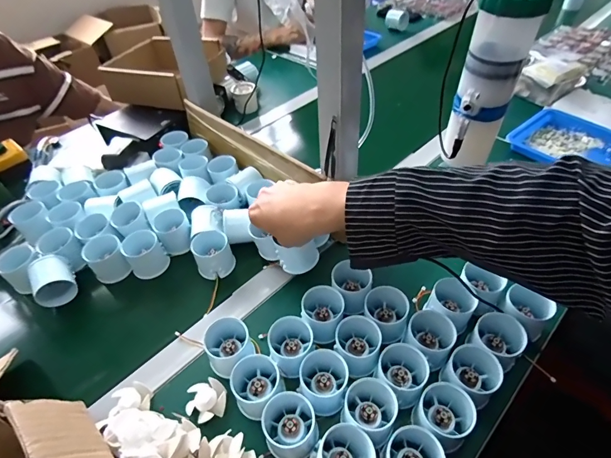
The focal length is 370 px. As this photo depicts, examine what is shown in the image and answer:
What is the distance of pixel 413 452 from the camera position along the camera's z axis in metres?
0.360

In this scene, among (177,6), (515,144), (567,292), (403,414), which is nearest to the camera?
(567,292)

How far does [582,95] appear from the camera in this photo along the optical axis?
0.805 meters

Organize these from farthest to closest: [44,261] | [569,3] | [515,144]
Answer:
[569,3] → [515,144] → [44,261]

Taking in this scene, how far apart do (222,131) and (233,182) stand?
104 millimetres

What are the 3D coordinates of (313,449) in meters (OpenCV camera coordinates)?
(0.008, 0.220, 0.371)

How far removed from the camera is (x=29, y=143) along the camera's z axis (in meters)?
1.091

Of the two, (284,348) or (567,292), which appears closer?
(567,292)

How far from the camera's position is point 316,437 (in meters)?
0.388

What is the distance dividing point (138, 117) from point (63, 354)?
514mm

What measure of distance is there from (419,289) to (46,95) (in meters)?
1.123

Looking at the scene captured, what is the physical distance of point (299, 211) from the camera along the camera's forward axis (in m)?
0.391

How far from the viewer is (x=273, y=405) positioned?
0.406m

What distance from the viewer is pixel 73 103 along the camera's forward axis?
1.073m

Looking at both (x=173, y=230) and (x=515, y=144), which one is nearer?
(x=173, y=230)

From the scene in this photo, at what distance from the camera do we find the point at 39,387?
480mm

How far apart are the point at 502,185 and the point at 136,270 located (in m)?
0.496

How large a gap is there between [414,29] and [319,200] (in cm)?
109.1

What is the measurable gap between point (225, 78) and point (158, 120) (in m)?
0.207

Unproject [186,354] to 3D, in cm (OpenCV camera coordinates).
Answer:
(-15.1, 15.9, 47.2)

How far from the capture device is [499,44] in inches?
13.81

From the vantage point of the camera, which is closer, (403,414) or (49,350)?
(403,414)

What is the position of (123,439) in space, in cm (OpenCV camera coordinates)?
(-17.1, 19.8, 34.9)
